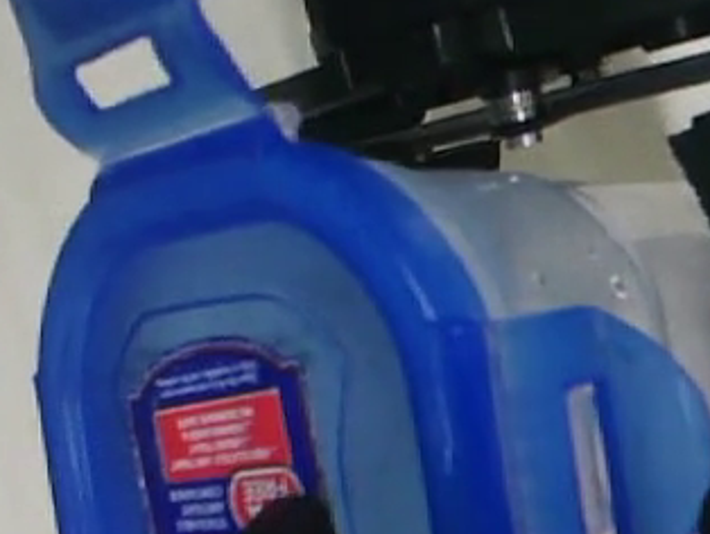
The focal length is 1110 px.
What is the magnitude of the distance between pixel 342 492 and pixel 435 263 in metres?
0.027

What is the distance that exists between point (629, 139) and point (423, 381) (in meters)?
0.191

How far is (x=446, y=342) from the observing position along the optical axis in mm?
106

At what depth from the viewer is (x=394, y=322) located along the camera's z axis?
0.107m

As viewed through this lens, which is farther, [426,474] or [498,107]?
[498,107]

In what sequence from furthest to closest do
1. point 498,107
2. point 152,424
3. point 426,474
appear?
point 498,107
point 152,424
point 426,474

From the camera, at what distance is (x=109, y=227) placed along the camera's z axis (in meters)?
0.130

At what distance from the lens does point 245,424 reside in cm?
12.2

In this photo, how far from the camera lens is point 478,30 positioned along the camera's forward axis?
145 millimetres

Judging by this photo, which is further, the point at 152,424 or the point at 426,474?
the point at 152,424

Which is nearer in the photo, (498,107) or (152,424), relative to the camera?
(152,424)

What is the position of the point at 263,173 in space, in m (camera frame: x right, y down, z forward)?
(-0.009, -0.010, 0.117)

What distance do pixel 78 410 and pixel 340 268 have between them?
42 millimetres

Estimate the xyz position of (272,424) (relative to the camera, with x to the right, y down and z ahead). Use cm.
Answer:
(-0.9, 1.7, 12.0)

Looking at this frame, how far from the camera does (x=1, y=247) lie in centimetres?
31.9

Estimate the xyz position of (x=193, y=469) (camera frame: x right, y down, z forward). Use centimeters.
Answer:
(-1.8, 2.3, 12.7)

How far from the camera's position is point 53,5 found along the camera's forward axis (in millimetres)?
126

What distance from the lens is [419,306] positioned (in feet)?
0.348

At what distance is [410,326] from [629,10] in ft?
0.182

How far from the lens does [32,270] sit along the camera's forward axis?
1.039 feet

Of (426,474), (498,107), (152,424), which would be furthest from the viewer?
(498,107)

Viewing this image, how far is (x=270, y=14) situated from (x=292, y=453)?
0.204 metres

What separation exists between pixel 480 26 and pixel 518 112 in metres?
0.014
